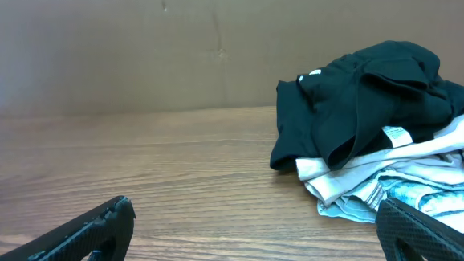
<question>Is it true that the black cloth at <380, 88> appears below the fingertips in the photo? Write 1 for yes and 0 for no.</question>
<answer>0</answer>
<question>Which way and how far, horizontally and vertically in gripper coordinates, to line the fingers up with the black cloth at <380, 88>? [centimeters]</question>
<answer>right: 14.3; down: 2.4</answer>
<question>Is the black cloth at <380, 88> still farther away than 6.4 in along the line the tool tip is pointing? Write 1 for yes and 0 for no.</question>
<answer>1</answer>
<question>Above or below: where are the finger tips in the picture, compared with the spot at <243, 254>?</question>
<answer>above</answer>
